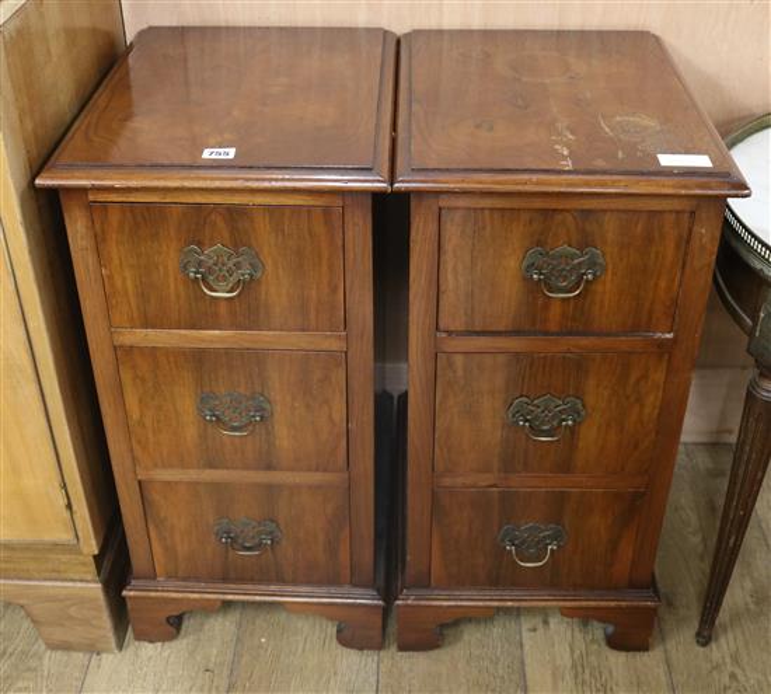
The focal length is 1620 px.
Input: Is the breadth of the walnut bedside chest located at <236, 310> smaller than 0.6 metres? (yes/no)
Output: Yes
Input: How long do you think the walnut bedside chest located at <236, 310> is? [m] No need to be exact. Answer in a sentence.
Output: Taking its longest dimension, the walnut bedside chest located at <236, 310> measures about 0.7 metres.
